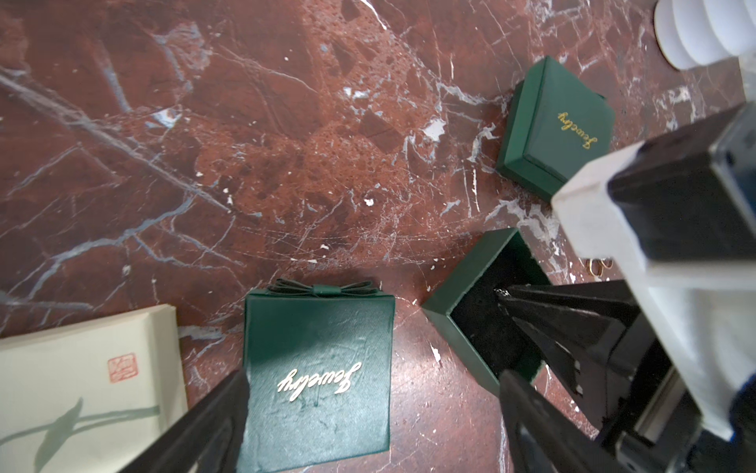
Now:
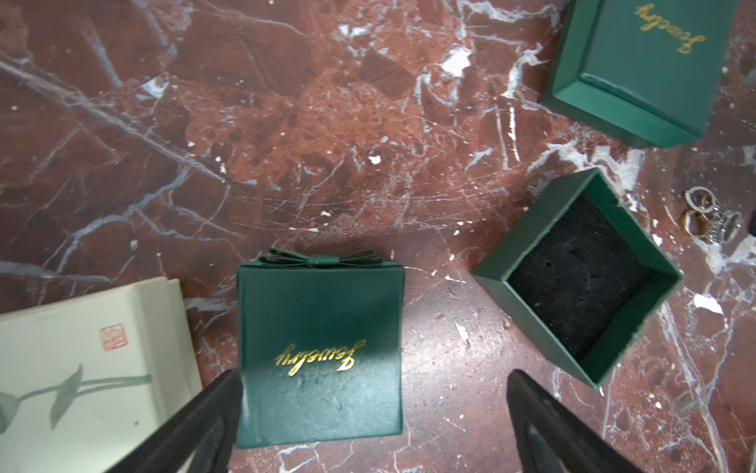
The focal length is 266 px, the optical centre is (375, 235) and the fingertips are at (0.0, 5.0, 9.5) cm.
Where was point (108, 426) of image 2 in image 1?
[105, 465]
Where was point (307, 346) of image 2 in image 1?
[308, 371]
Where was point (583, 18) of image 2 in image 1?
[525, 112]
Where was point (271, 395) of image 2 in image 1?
[271, 421]
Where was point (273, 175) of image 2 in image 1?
[278, 209]
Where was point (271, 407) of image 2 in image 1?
[271, 433]
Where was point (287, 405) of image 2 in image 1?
[286, 430]
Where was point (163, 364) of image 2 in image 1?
[168, 395]
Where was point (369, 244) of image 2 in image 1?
[361, 276]
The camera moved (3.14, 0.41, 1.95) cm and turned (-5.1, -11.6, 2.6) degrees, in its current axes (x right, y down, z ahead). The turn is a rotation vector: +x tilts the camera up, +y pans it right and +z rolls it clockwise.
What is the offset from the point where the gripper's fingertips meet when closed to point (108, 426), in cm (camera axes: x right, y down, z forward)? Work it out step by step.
In image 1: (105, 465)
Lens distortion: small
Corrected for the turn = (105, 465) rotated by (5.1, 11.6, -2.6) degrees = (216, 406)
Shift in x = 216 − 108 = 108 px
Pixels from centre = 216 − 375 = -159 px
Depth = (focal length × move right − pixels from centre × move ahead) ÷ shift = (266 × 3.14 − (-159) × 1.95) ÷ 108 = (835.24 − (-310.05)) ÷ 108 = 1145.29 ÷ 108 = 10.6 cm
Right of the camera ≈ -10.7 cm
Down from the camera ≈ 7.2 cm
From the fingertips = (right, down, depth) − fingertips = (-10.7, 7.2, 10.6) − (0.0, 5.0, 9.5) = (-10.7, 2.2, 1.1) cm
Between the fingers? no
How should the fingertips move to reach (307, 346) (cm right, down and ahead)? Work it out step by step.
In image 1: (308, 371)
Lens distortion: small
Corrected for the turn = (308, 371) rotated by (5.1, 11.6, -2.6) degrees = (370, 341)
Shift in x = 370 − 307 = 63 px
Pixels from centre = 370 − 375 = -5 px
Depth = (focal length × move right − pixels from centre × move ahead) ÷ shift = (266 × 3.14 − (-5) × 1.95) ÷ 63 = (835.24 − (-9.75)) ÷ 63 = 844.99 ÷ 63 = 13.4 cm
Right of the camera ≈ -3.5 cm
Down from the camera ≈ 5.2 cm
From the fingertips = (right, down, depth) − fingertips = (-3.5, 5.2, 13.4) − (0.0, 5.0, 9.5) = (-3.5, 0.2, 3.9) cm
Between the fingers? no
